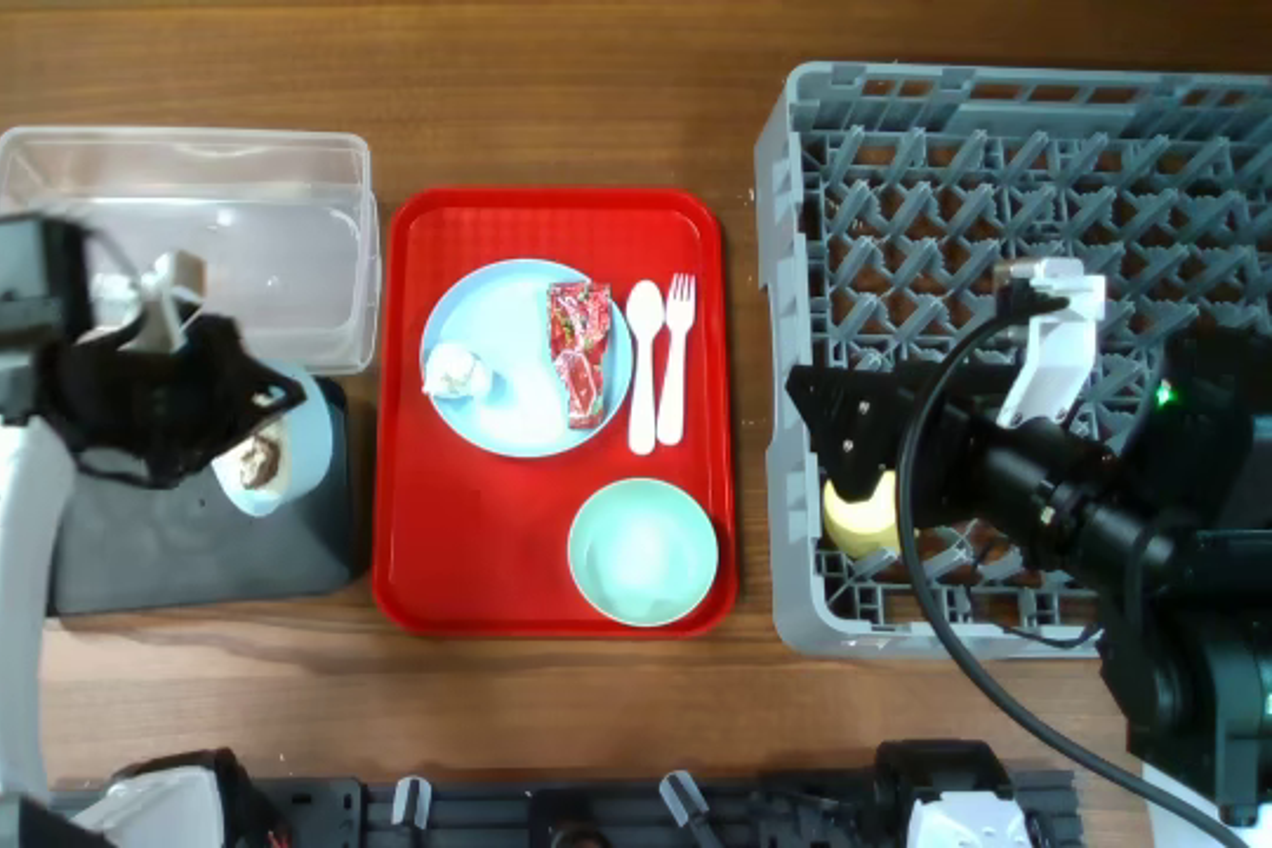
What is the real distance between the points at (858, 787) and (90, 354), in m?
0.566
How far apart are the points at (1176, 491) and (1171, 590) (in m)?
0.039
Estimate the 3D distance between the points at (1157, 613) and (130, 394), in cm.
51.5
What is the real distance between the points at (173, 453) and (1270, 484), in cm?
56.7
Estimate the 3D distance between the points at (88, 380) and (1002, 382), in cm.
47.7
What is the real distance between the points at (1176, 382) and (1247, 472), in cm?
4.0
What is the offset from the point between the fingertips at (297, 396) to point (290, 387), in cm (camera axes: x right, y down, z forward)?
-0.3, -0.6, -0.7
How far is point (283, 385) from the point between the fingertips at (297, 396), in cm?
1.7
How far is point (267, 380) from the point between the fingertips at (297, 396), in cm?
3.1
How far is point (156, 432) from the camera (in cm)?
63.5
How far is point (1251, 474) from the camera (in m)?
0.392
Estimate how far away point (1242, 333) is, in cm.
42.9
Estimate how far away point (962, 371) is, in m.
0.587
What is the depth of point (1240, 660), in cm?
38.1
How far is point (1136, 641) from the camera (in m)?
0.402
